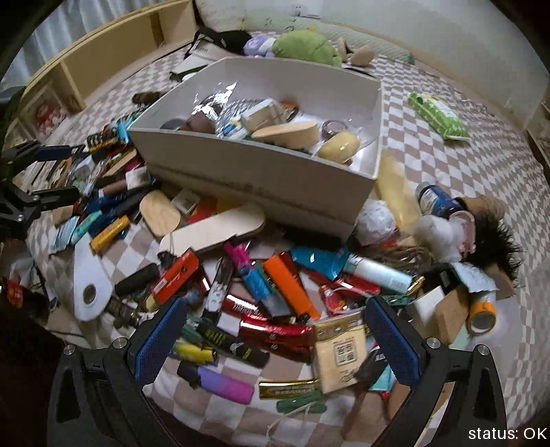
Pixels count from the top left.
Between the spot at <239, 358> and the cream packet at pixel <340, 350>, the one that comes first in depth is the cream packet at pixel <340, 350>.
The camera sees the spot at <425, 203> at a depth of twenty-four centimetres.
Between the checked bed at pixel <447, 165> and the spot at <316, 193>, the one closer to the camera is the spot at <316, 193>.
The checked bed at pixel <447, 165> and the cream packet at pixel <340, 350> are forty centimetres apart.
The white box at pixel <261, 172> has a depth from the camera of eighteen centimetres.
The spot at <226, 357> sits eighteen centimetres from the camera.
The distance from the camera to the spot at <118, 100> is forty-one centimetres.
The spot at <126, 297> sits twenty centimetres from the camera.
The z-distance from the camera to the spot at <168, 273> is nineteen centimetres.
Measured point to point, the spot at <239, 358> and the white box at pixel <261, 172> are eighteen centimetres apart.
